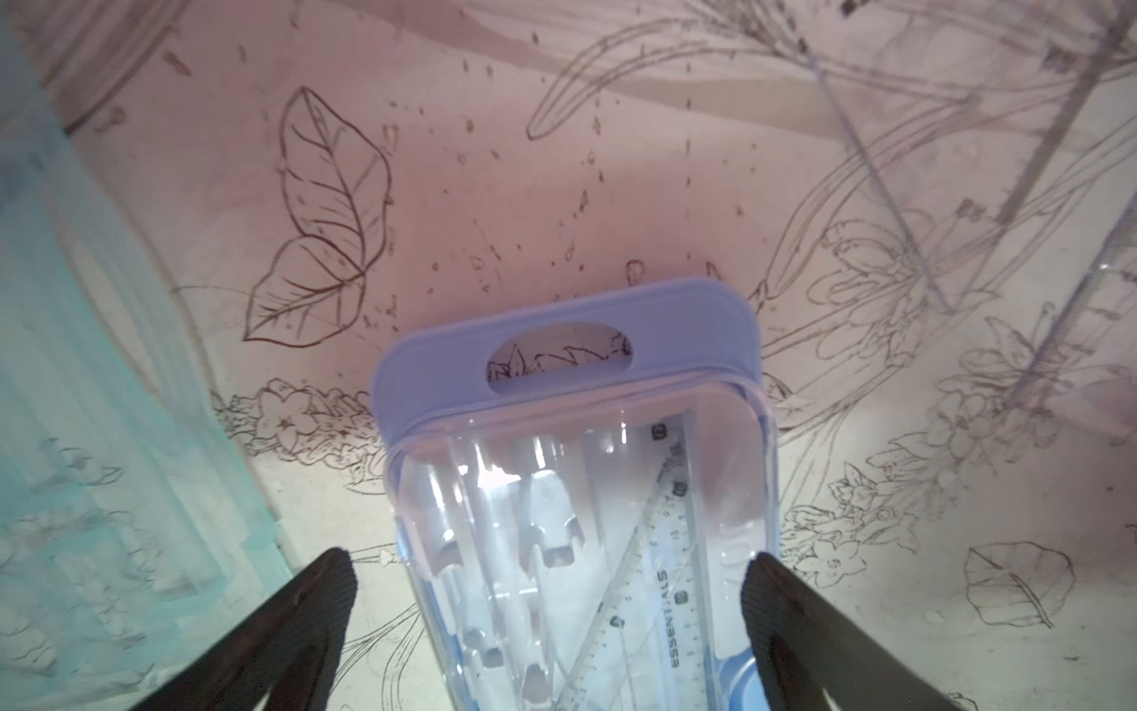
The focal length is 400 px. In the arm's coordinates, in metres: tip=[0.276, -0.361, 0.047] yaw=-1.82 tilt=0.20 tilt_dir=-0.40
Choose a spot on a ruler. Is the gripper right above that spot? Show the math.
Ruler: at (641, 665)
Where the gripper would land: (549, 534)
Offset right in the image ≈ 0.029 m
Offset up in the image ≈ -0.048 m
Image right, in the arm's axes = (cos(yaw), sin(yaw)) = (cos(-1.82), sin(-1.82)) = (-0.247, -0.969)
Image up, in the arm's axes = (-sin(yaw), cos(yaw)) = (0.969, -0.247)
Move = offset right × image right + offset up × image up = 0.029 × (-0.247, -0.969) + (-0.048) × (0.969, -0.247) = (-0.054, -0.016) m
New position = tip + move = (0.276, -0.361) + (-0.054, -0.016) = (0.222, -0.377) m
Distance to move = √((-0.054)² + (-0.016)²) = 0.056 m
Lined up (within 0.02 m)? 0.056 ≥ 0.02, so no
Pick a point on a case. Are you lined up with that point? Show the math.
Case: at (535, 588)
Where the gripper would land: (549, 534)
Offset right in the image ≈ -0.004 m
Offset up in the image ≈ -0.017 m
Image right, in the arm's axes = (cos(yaw), sin(yaw)) = (cos(-1.82), sin(-1.82)) = (-0.247, -0.969)
Image up, in the arm's axes = (-sin(yaw), cos(yaw)) = (0.969, -0.247)
Move = offset right × image right + offset up × image up = -0.004 × (-0.247, -0.969) + (-0.017) × (0.969, -0.247) = (-0.015, 0.008) m
New position = tip + move = (0.276, -0.361) + (-0.015, 0.008) = (0.261, -0.353) m
Distance to move = √((-0.015)² + 0.008²) = 0.017 m
Lined up (within 0.02 m)? 0.017 < 0.02, so yes
